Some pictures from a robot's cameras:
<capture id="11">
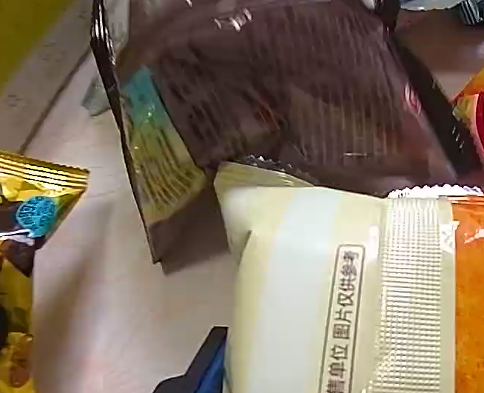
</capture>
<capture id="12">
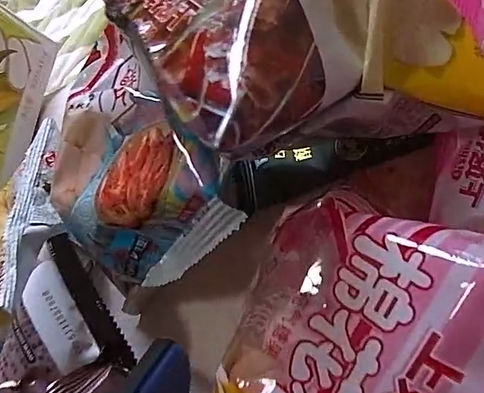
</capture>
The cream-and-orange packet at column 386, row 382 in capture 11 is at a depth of 7.7cm.
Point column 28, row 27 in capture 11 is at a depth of 20.5cm.
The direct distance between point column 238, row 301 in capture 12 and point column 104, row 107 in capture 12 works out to 9.4cm.
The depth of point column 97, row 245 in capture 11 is 18.4cm.
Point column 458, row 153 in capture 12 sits 13.5cm from the camera.
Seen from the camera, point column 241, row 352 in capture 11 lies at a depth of 8.9cm.
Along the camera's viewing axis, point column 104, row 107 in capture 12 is 16.4cm out.
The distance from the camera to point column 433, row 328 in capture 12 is 8.4cm.
